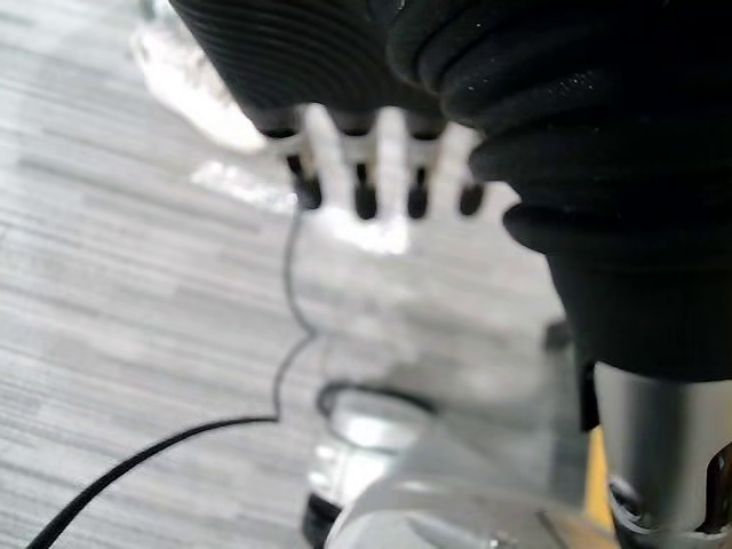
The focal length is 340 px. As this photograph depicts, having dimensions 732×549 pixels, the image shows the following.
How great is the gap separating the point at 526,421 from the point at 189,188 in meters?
0.68

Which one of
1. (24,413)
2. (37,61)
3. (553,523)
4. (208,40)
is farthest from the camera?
(37,61)

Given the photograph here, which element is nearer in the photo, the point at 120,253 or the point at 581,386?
the point at 581,386

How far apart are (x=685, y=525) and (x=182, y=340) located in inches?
22.76

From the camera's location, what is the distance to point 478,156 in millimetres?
68

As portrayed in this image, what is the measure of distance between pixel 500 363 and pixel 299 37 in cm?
58.1

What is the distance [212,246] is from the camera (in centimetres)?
56.9

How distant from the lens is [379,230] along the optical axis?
24.44 inches

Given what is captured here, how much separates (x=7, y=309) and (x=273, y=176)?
0.44 meters

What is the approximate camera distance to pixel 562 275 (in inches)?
2.43

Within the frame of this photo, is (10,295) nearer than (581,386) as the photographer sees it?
No

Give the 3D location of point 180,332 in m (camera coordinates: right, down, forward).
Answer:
(-0.298, 0.074, 0.527)

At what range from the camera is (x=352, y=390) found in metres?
0.54

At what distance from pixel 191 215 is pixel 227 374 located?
0.886ft

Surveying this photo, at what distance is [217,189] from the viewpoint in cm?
60.1

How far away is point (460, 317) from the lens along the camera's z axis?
0.59 meters

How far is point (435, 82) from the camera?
2.62 inches

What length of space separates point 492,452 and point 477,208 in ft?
1.63

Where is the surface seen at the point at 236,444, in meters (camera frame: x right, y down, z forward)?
(-0.204, 0.234, 0.505)

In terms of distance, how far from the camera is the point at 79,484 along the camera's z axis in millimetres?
456

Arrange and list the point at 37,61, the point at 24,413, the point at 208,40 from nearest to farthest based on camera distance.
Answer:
the point at 208,40 → the point at 24,413 → the point at 37,61

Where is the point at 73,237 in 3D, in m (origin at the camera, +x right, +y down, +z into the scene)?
(-0.473, -0.073, 0.541)
